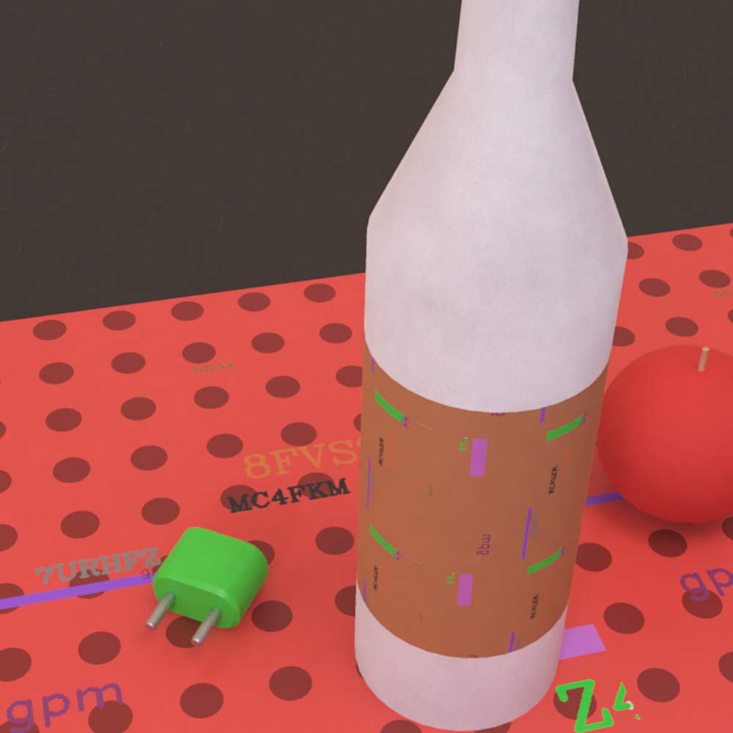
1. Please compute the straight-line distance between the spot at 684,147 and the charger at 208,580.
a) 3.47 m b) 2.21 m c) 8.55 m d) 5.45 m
b) 2.21 m
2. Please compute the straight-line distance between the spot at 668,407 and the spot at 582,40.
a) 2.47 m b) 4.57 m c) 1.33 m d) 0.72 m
a) 2.47 m
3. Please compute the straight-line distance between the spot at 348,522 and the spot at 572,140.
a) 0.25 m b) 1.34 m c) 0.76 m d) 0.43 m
a) 0.25 m
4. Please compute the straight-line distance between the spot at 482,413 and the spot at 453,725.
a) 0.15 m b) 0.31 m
a) 0.15 m
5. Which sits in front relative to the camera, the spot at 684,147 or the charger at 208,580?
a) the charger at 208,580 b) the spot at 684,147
a) the charger at 208,580
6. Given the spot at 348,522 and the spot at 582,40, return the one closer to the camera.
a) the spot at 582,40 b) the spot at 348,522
b) the spot at 348,522
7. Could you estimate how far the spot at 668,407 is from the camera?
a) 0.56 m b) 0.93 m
a) 0.56 m
